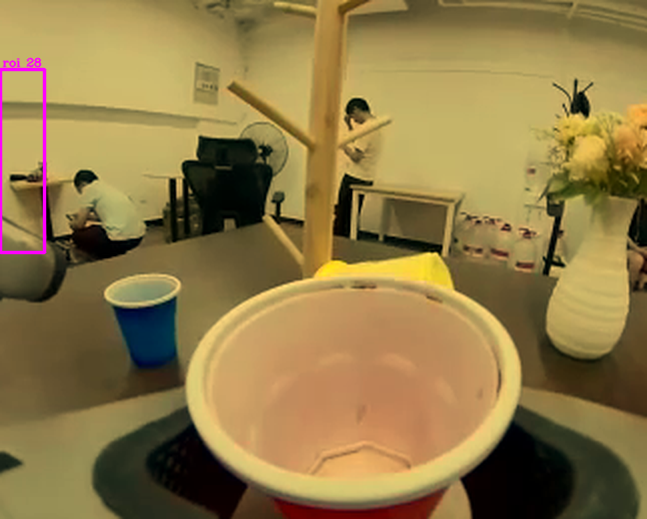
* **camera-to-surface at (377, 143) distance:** 104.6 inches.
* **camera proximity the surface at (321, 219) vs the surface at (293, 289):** The surface at (293, 289).
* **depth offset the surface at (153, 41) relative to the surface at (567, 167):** 99.4 inches.
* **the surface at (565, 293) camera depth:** 11.7 inches.
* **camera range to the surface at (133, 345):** 10.7 inches.
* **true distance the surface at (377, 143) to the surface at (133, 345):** 107.9 inches.
